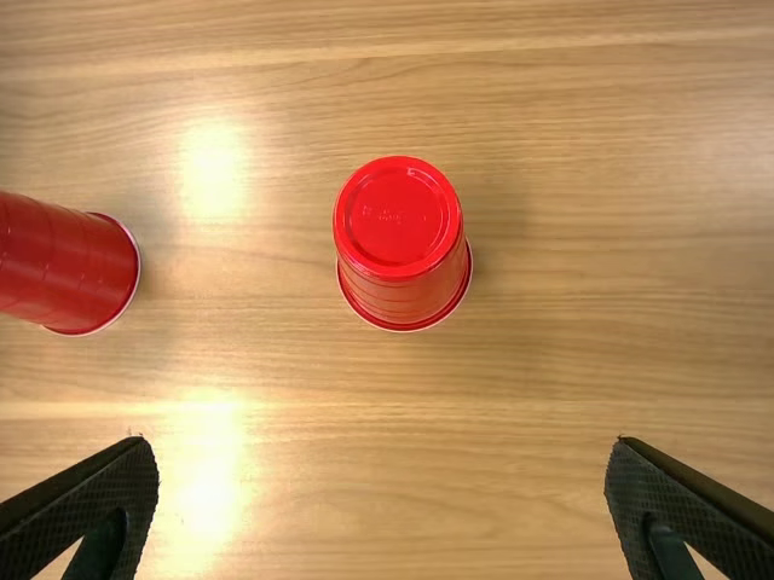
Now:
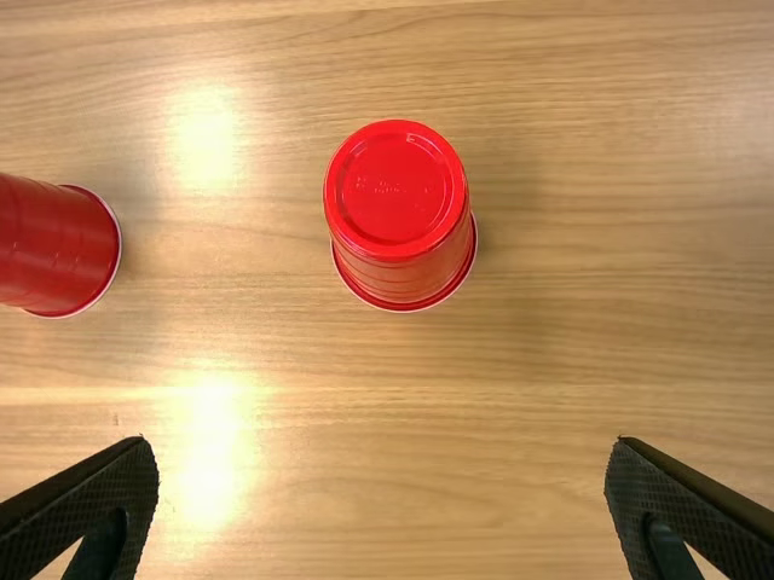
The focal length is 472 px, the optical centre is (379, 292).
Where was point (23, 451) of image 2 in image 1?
[39, 463]
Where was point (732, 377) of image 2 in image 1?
[712, 394]
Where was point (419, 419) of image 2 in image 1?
[418, 434]
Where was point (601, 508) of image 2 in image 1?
[594, 517]
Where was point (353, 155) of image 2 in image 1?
[360, 186]
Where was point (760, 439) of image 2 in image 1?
[740, 453]
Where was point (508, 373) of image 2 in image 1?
[502, 390]
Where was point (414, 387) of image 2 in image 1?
[413, 403]
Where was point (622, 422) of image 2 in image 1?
[609, 436]
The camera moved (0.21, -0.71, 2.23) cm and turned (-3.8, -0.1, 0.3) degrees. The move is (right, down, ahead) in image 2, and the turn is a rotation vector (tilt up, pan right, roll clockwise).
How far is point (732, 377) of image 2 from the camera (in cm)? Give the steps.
Match in image 1: (712, 394)
Lens distortion: small
Corrected for the turn = (712, 394) rotated by (3.8, 0.1, -0.3) degrees = (710, 360)
Parallax in x = 710 − 732 = -22 px
Pixels from centre = 710 − 379 = 331 px
Depth = (focal length × move right − pixels from centre × move ahead) / parallax = (472 × 0.21 − 331 × 2.23) / (-22) = (99.12 − 738.13) / (-22) = -639.01 / (-22) = 29.0 cm
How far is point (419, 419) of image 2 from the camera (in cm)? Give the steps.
Match in image 1: (418, 434)
Lens distortion: small
Corrected for the turn = (418, 434) rotated by (3.8, 0.1, -0.3) degrees = (419, 400)
Parallax in y = 400 − 419 = -19 px
Pixels from centre = 400 − 292 = 108 px
Depth = (focal length × move down − pixels from centre × move ahead) / parallax = (472 × (-0.71) − 108 × 2.23) / (-19) = (-335.12 − 240.84) / (-19) = -575.96 / (-19) = 30.3 cm
